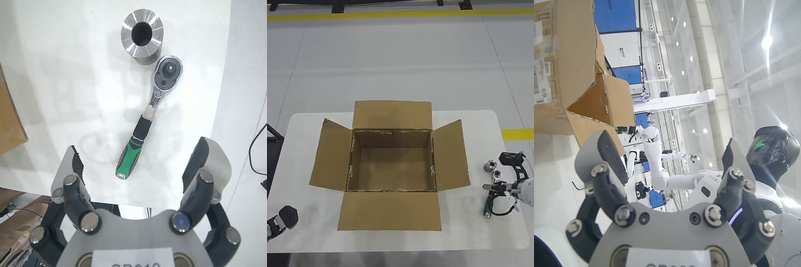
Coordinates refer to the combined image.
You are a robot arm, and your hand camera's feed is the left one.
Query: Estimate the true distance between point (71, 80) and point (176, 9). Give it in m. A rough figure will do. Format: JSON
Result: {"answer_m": 0.17}
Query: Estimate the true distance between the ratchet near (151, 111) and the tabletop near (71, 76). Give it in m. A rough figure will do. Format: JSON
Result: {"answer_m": 0.13}
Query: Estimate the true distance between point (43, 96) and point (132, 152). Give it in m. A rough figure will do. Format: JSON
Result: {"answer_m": 0.18}
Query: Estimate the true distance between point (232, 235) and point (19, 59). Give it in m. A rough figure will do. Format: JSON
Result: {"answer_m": 0.32}
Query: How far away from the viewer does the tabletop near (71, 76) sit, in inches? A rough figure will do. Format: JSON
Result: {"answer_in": 7}
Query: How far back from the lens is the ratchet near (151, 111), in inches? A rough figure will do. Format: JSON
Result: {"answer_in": 7}
